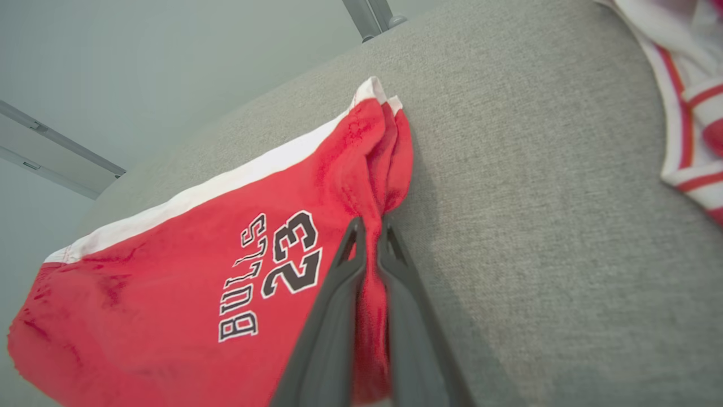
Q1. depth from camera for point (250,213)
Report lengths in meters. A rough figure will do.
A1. Depth: 0.17m.

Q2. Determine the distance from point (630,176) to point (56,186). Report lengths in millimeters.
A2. I get 1162mm.

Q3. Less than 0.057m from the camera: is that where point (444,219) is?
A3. Nope.

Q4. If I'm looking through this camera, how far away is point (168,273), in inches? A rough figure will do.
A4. It's about 7in away.

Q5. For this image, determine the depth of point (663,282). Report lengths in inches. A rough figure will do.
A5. 3in or so.

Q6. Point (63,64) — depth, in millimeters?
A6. 593mm.

